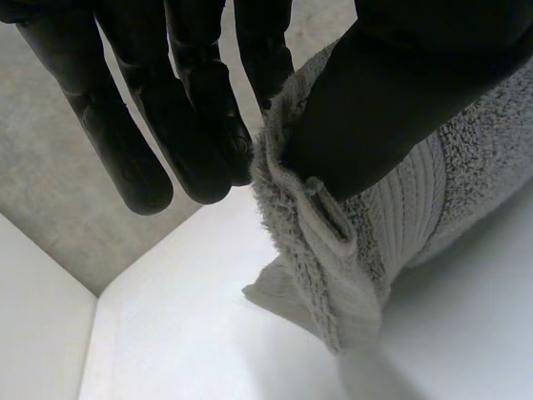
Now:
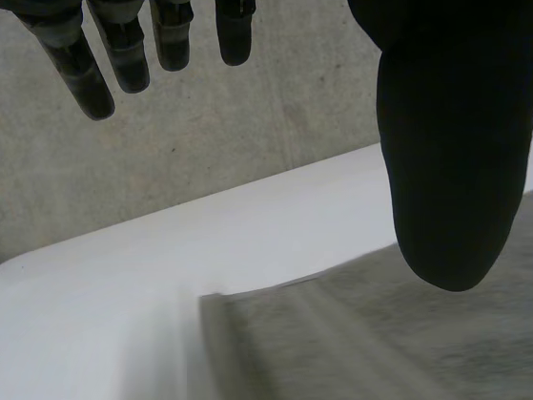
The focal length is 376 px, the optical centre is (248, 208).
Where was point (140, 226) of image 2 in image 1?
[197, 223]
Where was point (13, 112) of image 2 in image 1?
[60, 172]
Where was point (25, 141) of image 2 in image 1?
[78, 192]
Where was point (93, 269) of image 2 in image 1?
[180, 272]
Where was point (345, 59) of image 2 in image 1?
[313, 7]
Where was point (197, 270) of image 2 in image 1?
[264, 244]
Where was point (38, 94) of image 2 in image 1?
[72, 149]
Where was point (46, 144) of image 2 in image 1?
[95, 187]
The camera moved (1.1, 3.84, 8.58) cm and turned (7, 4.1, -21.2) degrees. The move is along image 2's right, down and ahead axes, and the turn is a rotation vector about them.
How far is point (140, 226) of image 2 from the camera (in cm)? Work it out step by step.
Match in image 1: (197, 223)
Lens distortion: small
Corrected for the turn = (197, 223) rotated by (-7, -4.1, 21.2) degrees = (159, 244)
Parallax in x = 159 - 140 = 19 px
Pixels from centre = 159 - 248 = -89 px
Depth = (focal length * move right - pixels from centre * move ahead) / parallax = (376 * 1.1 - (-89) * 8.58) / 19 = (413.6 - (-763.62)) / 19 = 1177.22 / 19 = 62.0 cm
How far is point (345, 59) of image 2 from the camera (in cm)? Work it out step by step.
Match in image 1: (313, 7)
Lens distortion: small
Corrected for the turn = (313, 7) rotated by (-7, -4.1, 21.2) degrees = (339, 93)
Parallax in y = 93 - 59 = 34 px
Pixels from centre = 93 - 208 = -115 px
Depth = (focal length * move down - pixels from centre * move ahead) / parallax = (376 * 3.84 - (-115) * 8.58) / 34 = (1443.84 - (-986.7)) / 34 = 2430.54 / 34 = 71.5 cm
